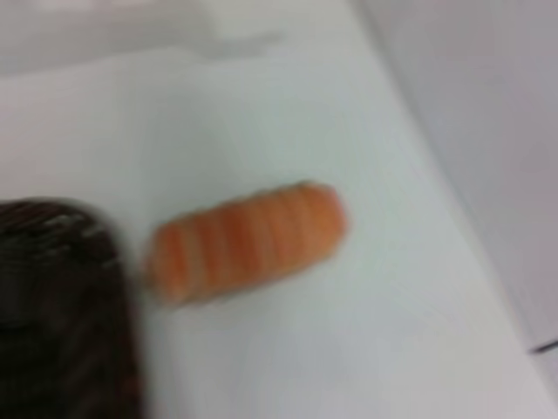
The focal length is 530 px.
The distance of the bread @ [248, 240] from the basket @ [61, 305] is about 12.8 cm.
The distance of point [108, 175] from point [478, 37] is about 30.5 cm.
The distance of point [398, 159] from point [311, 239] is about 14.9 cm.
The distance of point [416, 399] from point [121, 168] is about 27.0 cm.
